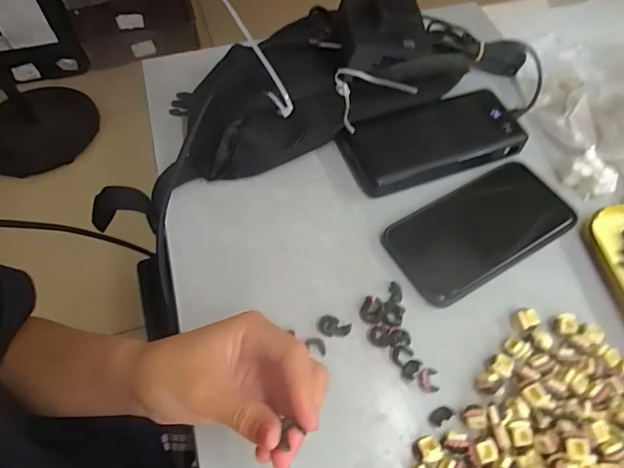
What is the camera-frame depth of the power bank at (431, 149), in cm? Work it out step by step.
Edges: (351, 172), (517, 121)
Physical size across the view ≈ 15.9 cm
Size in pixels = √((517 − 351)² + (172 − 121)²) = 174 px
Focal length ≈ 440 px
Distance = focal length × physical size ÷ size in pixels = 440 × 15.9 ÷ 174 = 40.2 cm
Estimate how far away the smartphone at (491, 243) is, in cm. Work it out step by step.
Edges: (405, 275), (548, 186)
Physical size across the view ≈ 13.8 cm
Size in pixels = √((548 − 405)² + (275 − 186)²) = 168 px
Distance = focal length × physical size ÷ size in pixels = 440 × 13.8 ÷ 168 = 36.1 cm
